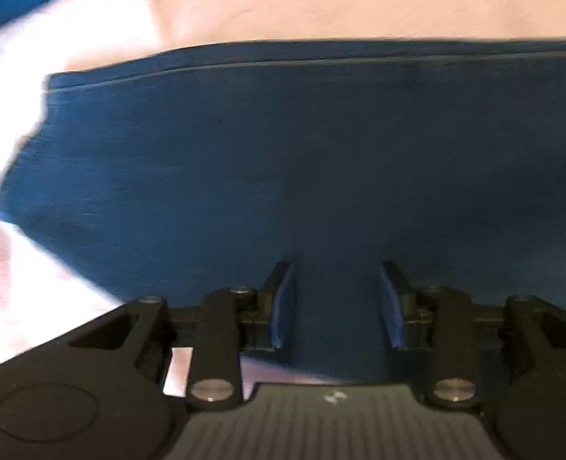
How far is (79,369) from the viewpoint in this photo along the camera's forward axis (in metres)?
0.070

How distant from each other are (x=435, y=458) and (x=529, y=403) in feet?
0.065

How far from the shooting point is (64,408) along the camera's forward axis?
6.0cm

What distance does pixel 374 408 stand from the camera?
0.207 feet

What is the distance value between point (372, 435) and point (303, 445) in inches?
0.42

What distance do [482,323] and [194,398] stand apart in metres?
0.069

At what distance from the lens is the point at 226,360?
7.9 cm

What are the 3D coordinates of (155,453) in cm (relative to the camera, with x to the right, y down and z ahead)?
(-2.0, 3.4, 5.4)

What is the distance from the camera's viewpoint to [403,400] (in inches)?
2.54

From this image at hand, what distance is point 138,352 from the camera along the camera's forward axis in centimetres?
7.9

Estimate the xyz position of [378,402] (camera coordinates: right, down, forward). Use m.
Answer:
(0.015, 0.030, 0.065)

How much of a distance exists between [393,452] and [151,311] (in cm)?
6.7

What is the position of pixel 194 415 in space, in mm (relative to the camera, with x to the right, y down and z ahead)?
(-15, 31, 63)

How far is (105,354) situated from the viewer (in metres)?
0.076

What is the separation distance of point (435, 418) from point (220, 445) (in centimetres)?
3.4

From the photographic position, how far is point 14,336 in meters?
0.249

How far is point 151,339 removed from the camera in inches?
3.49

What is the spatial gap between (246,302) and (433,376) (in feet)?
0.188
